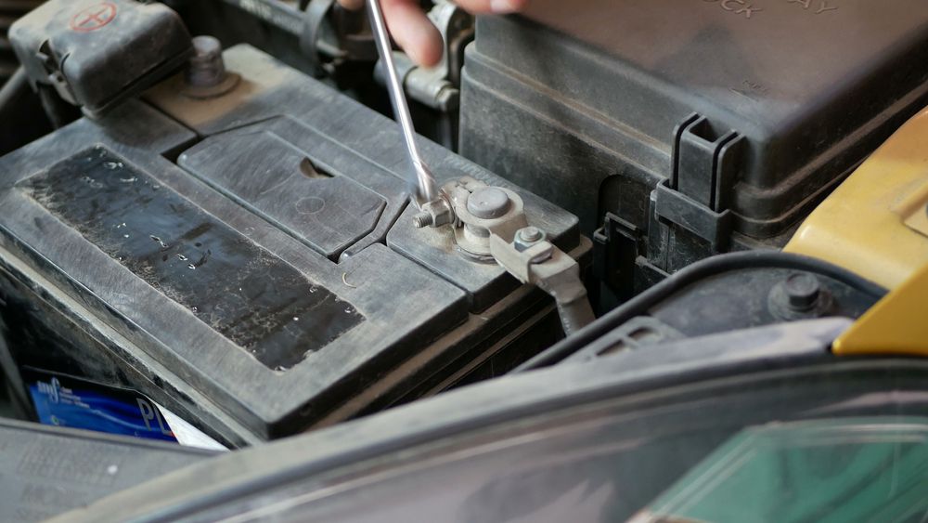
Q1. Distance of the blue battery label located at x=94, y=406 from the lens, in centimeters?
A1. 70.6cm

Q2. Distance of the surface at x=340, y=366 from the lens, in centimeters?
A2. 61.2cm

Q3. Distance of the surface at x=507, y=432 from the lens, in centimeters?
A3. 50.8cm

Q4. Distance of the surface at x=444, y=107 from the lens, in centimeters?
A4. 76.4cm

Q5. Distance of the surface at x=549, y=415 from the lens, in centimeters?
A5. 51.0cm

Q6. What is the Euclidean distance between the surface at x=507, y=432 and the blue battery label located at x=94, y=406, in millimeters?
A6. 257mm

